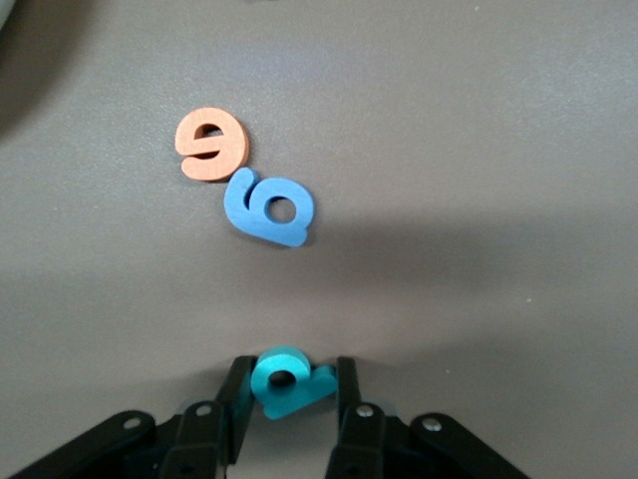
Prompt: What's the depth to pixel (586,133)?
Response: 0.148 m.

Prompt: How far from pixel (236,90) is the orange letter at (209,144)?
Response: 0.024 m.

Prompt: distance camera pixel (236,90)
Response: 0.145 m.

Prompt: how far between pixel (586,133) and pixel (179,355)
Response: 0.184 m.

Prompt: Depth to the orange letter at (209,144), please.
Response: 0.140 m.

Prompt: distance camera pixel (475,46)
Response: 0.145 m.

